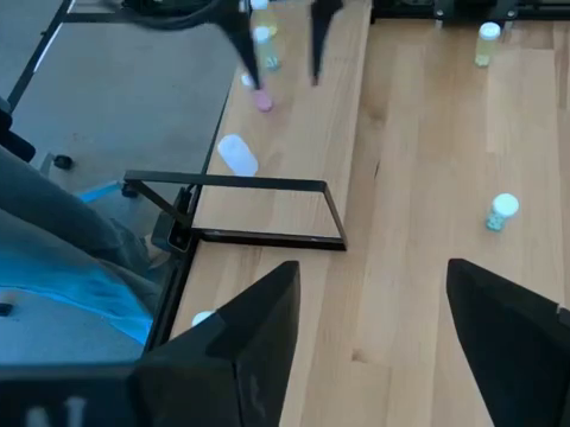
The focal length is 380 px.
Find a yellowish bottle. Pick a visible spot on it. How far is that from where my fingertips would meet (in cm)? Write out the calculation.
Where the fingertips would meet: at (379, 275), depth ≈ 10.9 cm
Yellowish bottle: at (489, 33), depth ≈ 52.8 cm
Ahead = object depth - fingertip depth = 52.8 - 10.9 = 41.9 cm
Right of the fingertips ≈ 19.5 cm
Down from the fingertips ≈ -26.4 cm
Total distance = √(ahead² + right² + down²) = √(41.9² + 19.5² + (-26.4)²) = 53.2 cm
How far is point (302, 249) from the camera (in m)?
0.51
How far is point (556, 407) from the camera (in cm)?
6.3
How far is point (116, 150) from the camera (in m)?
1.73
